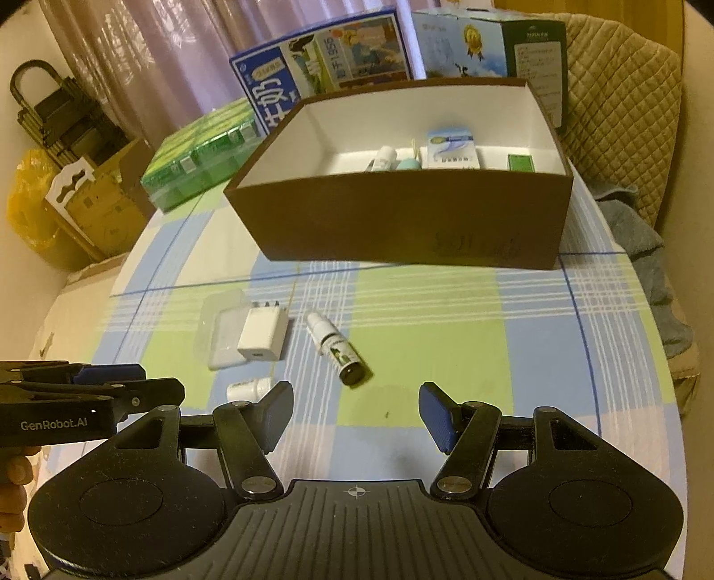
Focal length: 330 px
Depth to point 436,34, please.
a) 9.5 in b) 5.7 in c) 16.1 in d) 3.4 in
c

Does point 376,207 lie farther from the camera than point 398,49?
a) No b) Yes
a

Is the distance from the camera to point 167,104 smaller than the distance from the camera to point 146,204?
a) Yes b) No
b

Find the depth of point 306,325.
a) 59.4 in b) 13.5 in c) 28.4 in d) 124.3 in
b

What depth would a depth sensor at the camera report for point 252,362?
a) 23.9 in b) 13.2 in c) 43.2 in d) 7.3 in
b

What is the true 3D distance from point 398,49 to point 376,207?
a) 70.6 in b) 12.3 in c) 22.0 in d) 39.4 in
b

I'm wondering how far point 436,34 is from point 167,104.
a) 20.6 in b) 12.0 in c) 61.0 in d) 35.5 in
c

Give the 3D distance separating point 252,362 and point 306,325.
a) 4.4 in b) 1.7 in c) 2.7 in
c

